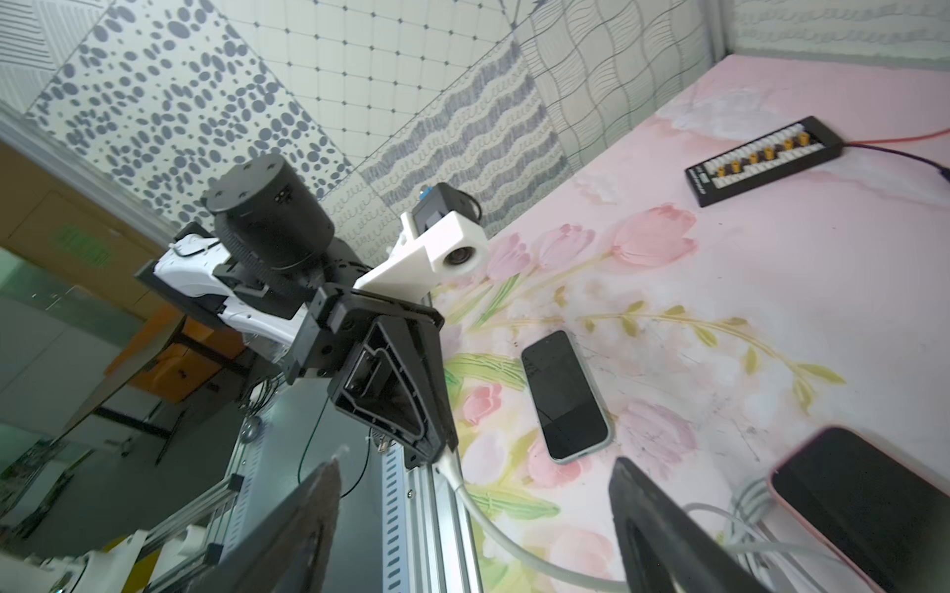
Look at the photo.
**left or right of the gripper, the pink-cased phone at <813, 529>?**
right

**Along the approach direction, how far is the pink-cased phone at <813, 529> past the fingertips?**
0.075 metres

